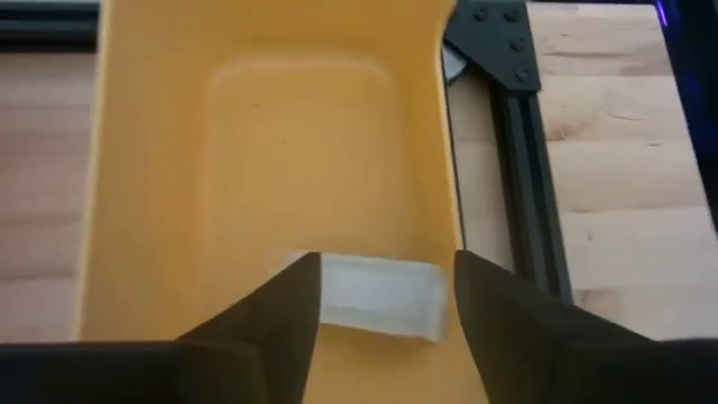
Which ways, and how much each, should the gripper shift so its fingertips land on the pale packet? I need it in millimeters. Reply in plain English. Answer: 2 mm left, 35 mm down and 36 mm forward in the gripper frame.
